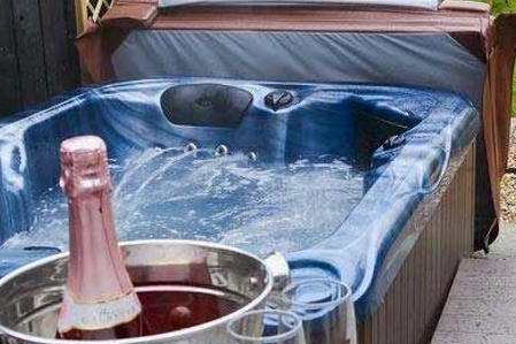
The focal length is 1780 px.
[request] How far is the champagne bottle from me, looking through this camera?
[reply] 1.37 metres.
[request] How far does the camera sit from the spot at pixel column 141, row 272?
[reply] 1.43 metres.
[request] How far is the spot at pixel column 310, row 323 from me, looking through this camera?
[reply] 1.36 metres.
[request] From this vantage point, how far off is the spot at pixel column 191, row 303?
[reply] 1.42 metres.
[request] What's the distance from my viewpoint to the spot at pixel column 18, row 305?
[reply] 1.39 metres.
